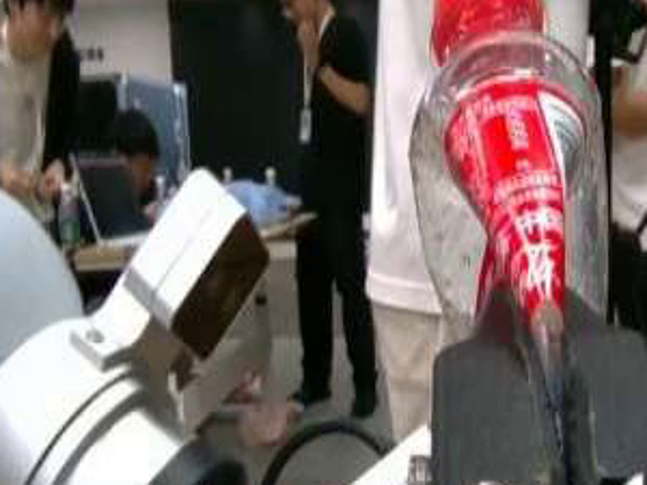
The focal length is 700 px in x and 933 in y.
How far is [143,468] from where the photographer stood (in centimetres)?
24.2

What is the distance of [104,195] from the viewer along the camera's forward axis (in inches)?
100.85

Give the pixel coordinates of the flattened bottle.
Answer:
(507, 179)

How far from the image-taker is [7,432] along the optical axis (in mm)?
246

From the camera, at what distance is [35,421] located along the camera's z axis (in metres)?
0.246

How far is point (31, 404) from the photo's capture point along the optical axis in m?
0.249
